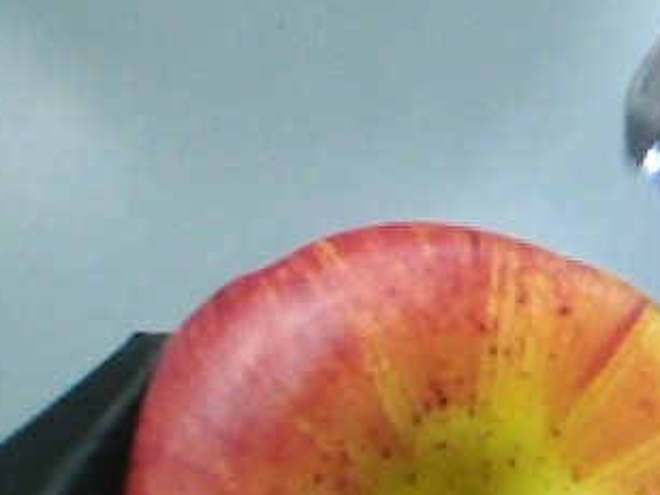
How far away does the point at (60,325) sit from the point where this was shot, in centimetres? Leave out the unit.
117.8
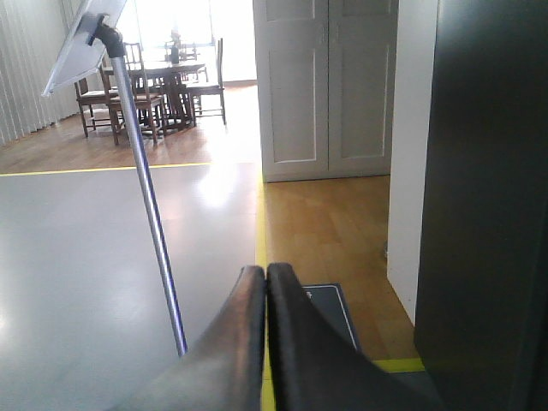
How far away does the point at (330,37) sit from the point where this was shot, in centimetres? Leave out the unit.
278.0
